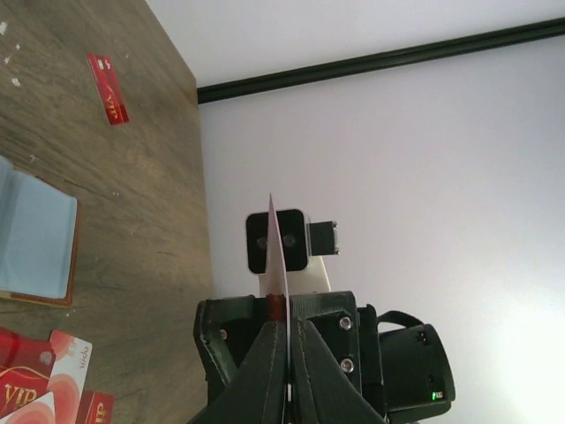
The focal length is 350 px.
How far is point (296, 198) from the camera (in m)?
0.808
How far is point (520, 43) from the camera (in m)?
0.829
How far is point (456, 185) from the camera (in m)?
0.771
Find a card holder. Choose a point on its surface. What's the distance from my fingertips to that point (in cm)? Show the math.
Where the fingertips would meet: pixel (288, 341), depth ≈ 9.5 cm
Card holder: pixel (40, 233), depth ≈ 28.2 cm
Ahead = object depth − fingertip depth = 28.2 − 9.5 = 18.7 cm
Right of the fingertips ≈ -20.4 cm
Down from the fingertips ≈ -1.9 cm
Distance = √(ahead² + right² + down²) = √(18.7² + (-20.4)² + (-1.9)²) = 27.7 cm
